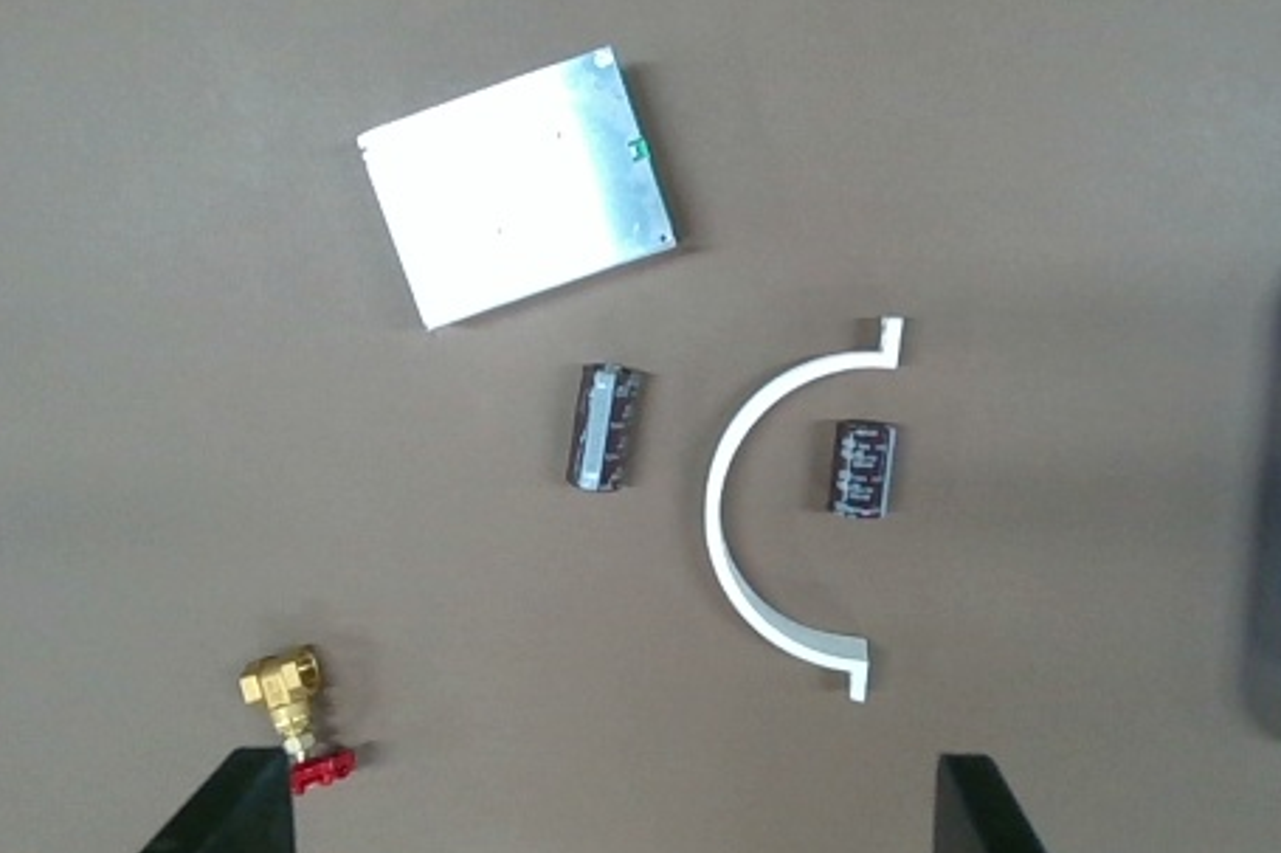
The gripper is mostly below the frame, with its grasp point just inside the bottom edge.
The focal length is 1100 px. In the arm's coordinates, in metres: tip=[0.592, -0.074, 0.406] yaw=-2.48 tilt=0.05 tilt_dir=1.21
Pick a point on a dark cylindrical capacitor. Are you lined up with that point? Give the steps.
Dark cylindrical capacitor: pixel (606, 387)
Where the gripper would land: (699, 427)
Gap right in the image ≈ -0.045 m
Gap up in the image ≈ 0.025 m
Image right, in the arm's axes = (cos(yaw), sin(yaw)) = (cos(-2.48), sin(-2.48)) = (-0.789, -0.614)
Image up, in the arm's axes = (-sin(yaw), cos(yaw)) = (0.614, -0.789)
Move = gap right * image right + gap up * image up = -0.045 * (-0.789, -0.614) + 0.025 * (0.614, -0.789) = (0.051, 0.008) m
Target = tip + move = (0.592, -0.074) + (0.051, 0.008) = (0.643, -0.066) m
Length of the move = sqrt(0.051^2 + 0.008^2) = 0.052 m
Lined up (within 0.02 m)? 0.052 >= 0.02, so no
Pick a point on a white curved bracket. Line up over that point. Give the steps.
White curved bracket: pixel (826, 648)
Where the gripper would land: (699, 427)
Gap right in the image ≈ 0.065 m
Gap up in the image ≈ -0.115 m
Image right, in the arm's axes = (cos(yaw), sin(yaw)) = (cos(-2.48), sin(-2.48)) = (-0.789, -0.614)
Image up, in the arm's axes = (-sin(yaw), cos(yaw)) = (0.614, -0.789)
Move = gap right * image right + gap up * image up = 0.065 * (-0.789, -0.614) + (-0.115) * (0.614, -0.789) = (-0.122, 0.051) m
Target = tip + move = (0.592, -0.074) + (-0.122, 0.051) = (0.470, -0.023) m
Length of the move = sqrt((-0.122)^2 + 0.051^2) = 0.132 m
Already lined up (within 0.02 m)? 0.132 >= 0.02, so no
